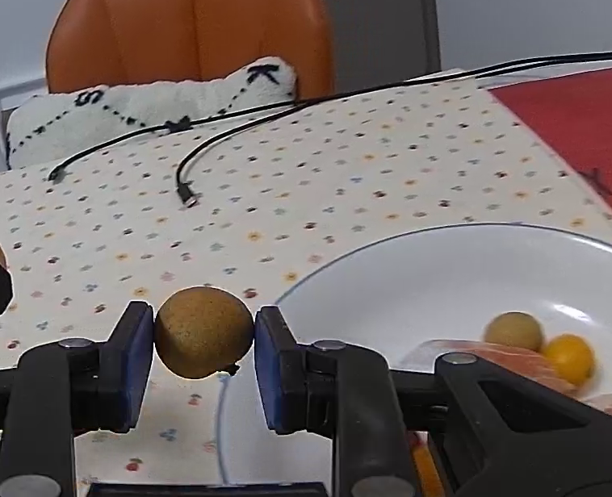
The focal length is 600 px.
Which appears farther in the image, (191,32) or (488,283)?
(191,32)

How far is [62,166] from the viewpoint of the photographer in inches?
20.65

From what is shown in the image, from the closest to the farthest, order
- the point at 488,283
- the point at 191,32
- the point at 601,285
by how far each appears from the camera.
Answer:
the point at 601,285
the point at 488,283
the point at 191,32

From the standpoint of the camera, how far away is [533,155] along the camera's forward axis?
0.423m

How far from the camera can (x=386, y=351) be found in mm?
280

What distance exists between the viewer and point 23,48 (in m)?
1.568

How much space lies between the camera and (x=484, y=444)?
0.234ft

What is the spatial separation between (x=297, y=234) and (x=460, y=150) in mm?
155

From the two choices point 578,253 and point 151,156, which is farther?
point 151,156

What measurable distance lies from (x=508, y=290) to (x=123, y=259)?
0.798 feet

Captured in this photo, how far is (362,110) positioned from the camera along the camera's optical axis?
532 mm

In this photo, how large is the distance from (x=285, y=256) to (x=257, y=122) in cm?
21.2

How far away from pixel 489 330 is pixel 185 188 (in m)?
0.269

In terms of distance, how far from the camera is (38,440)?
66mm

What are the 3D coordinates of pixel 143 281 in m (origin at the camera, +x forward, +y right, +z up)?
(0.362, -0.099, -0.022)

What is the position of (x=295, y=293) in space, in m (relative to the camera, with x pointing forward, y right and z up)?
(0.277, -0.004, -0.020)

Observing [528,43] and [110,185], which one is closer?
[110,185]

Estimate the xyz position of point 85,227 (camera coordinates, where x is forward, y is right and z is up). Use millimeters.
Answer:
(429, -163, 14)

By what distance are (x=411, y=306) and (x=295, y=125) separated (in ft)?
0.939

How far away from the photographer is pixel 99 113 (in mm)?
839

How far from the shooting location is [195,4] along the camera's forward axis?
2.946 feet

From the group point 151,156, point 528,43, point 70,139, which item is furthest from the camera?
point 528,43

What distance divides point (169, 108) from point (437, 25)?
1.230m
